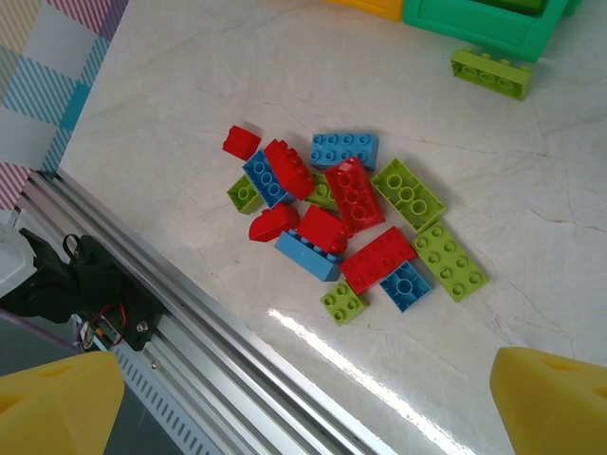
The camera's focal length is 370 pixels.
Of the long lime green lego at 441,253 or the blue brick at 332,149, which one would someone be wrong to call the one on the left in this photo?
The long lime green lego
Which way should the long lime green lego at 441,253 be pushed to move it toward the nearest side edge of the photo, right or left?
Right
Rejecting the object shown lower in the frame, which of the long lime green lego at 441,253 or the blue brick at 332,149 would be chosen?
The blue brick
